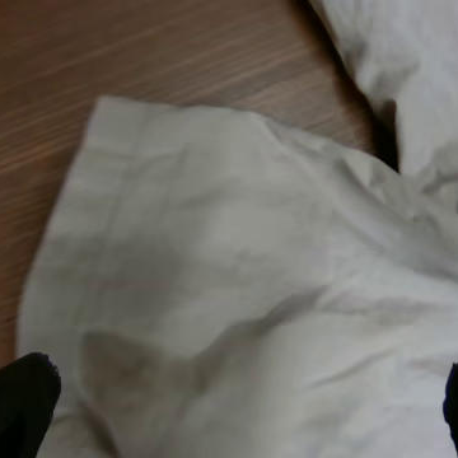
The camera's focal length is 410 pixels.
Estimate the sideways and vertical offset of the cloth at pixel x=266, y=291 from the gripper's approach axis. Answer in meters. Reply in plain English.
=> Aligning the claw with the cloth at pixel x=266, y=291 in the gripper's own frame takes 0.009 meters to the right and 0.068 meters down.
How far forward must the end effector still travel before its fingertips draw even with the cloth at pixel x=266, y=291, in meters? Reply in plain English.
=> Projected onto the approach axis, the distance from the fingertips to the cloth at pixel x=266, y=291 comes to 0.133 meters.
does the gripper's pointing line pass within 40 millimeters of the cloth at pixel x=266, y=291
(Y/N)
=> N
